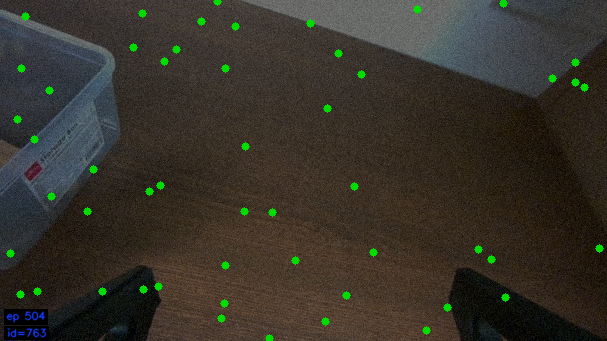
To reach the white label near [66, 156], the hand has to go left.
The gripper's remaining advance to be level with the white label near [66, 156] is 153 millimetres.
